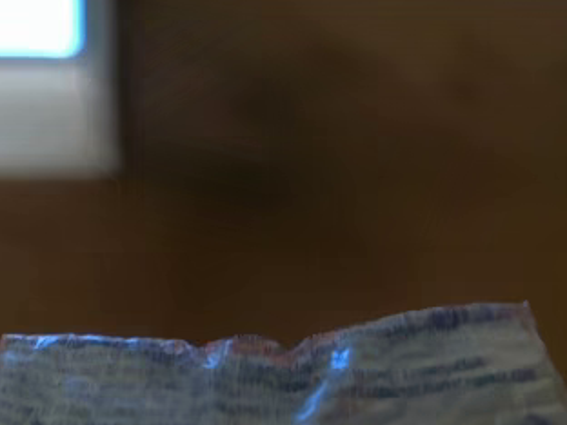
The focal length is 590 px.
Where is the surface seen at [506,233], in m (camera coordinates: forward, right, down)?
(0.332, 0.124, 0.012)

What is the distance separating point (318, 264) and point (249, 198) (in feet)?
0.160

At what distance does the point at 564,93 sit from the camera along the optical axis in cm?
37.7

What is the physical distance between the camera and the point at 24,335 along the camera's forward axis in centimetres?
25.5

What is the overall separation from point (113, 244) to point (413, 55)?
0.689ft

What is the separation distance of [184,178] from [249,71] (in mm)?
76

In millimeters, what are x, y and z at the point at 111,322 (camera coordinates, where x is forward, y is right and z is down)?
(269, -79, 51)

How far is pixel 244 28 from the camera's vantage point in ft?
1.125

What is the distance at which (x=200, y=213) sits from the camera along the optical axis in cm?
29.7

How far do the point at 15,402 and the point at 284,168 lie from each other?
0.252 m

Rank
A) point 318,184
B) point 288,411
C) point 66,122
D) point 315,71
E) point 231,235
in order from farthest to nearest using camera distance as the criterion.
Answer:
point 315,71 > point 318,184 > point 231,235 > point 66,122 > point 288,411

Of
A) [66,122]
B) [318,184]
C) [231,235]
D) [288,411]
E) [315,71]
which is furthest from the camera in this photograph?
[315,71]

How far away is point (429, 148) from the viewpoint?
34.1 centimetres

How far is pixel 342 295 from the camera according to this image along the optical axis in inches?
11.74

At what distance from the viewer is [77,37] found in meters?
0.244

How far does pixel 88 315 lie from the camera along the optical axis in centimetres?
26.8

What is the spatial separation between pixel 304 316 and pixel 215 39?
0.538 ft

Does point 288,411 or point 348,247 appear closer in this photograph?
point 288,411

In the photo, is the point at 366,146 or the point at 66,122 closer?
the point at 66,122

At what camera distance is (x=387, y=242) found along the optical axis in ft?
1.029

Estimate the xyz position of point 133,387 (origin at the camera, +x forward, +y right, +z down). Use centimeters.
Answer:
(7.4, -1.9, 2.2)

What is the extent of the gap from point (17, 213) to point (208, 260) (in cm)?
9.4

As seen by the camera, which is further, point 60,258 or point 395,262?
point 395,262
